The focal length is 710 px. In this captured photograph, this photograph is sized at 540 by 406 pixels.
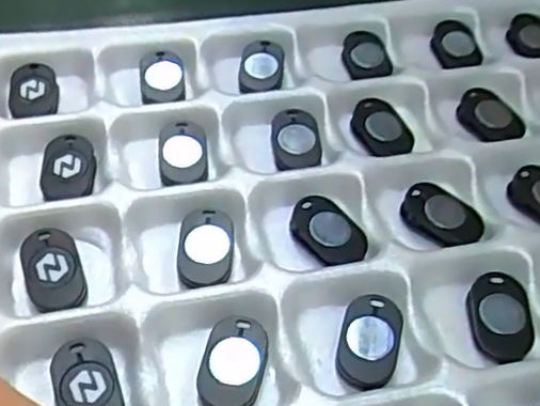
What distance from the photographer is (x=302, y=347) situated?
213 mm

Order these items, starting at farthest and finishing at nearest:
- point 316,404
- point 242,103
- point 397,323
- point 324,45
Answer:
point 324,45 > point 242,103 > point 397,323 > point 316,404

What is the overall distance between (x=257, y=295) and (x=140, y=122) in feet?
0.303

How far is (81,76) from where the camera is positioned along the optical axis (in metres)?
0.294

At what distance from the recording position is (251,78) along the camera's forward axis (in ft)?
0.953

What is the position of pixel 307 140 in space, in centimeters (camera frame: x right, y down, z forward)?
(1.4, -2.3, 26.6)

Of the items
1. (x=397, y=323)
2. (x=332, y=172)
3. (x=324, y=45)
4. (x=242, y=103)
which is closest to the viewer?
(x=397, y=323)

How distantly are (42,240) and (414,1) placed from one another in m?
0.196

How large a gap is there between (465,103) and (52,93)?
165 millimetres

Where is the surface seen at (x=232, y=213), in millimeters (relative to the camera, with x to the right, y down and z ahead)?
(-13, 3, 238)

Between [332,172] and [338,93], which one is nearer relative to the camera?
[332,172]

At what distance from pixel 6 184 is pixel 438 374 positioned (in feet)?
0.536

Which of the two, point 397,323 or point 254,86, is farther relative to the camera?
point 254,86

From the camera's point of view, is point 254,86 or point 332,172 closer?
point 332,172

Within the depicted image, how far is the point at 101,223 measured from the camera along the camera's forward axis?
0.235m

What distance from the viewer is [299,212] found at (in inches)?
9.41

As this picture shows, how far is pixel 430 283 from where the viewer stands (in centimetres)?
22.8

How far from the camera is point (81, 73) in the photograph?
0.294 m

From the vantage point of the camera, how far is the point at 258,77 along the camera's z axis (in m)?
0.291

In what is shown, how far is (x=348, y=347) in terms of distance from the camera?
0.677ft

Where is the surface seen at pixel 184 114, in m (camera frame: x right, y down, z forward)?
(-0.033, -0.033, 0.269)

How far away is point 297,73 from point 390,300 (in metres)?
0.117

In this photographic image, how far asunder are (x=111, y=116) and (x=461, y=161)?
12.9 cm
